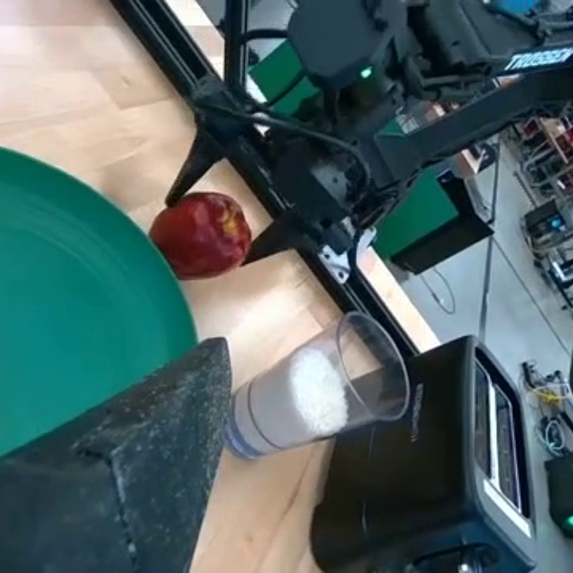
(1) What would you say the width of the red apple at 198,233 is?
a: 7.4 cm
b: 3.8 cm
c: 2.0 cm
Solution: a
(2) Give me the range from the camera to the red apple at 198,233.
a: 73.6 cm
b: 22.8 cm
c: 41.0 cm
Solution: c
